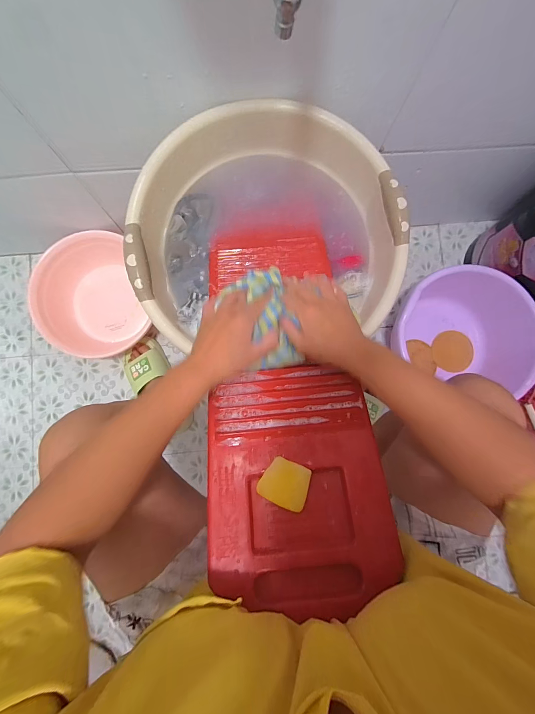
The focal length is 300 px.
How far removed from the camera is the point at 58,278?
80.6cm

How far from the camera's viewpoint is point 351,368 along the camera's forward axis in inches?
13.56

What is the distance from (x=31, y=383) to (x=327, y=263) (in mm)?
878

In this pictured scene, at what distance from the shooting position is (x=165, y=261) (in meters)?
0.509

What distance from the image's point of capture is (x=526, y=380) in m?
0.741

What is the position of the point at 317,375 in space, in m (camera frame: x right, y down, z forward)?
(0.065, 0.024, 0.391)

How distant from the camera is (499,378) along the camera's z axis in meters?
0.812

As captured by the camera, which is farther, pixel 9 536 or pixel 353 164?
pixel 353 164

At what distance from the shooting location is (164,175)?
0.467 metres

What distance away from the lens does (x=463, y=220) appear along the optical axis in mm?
975

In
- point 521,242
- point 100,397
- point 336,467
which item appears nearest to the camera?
point 336,467

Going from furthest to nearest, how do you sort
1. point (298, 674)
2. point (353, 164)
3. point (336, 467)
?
point (353, 164) > point (336, 467) > point (298, 674)

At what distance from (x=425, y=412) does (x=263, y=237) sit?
382 mm

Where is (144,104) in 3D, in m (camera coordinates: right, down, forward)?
(-0.254, -0.522, 0.621)

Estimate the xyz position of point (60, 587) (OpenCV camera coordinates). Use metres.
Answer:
(-0.156, 0.173, 0.226)

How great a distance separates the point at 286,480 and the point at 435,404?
0.176 metres

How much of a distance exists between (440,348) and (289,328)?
0.689 metres

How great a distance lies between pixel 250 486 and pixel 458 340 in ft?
2.675

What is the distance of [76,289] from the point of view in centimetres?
84.8

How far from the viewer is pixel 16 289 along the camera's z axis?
876 millimetres

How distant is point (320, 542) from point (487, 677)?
0.163 meters

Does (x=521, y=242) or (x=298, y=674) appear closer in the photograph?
(x=298, y=674)

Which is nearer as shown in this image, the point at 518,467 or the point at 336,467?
the point at 518,467
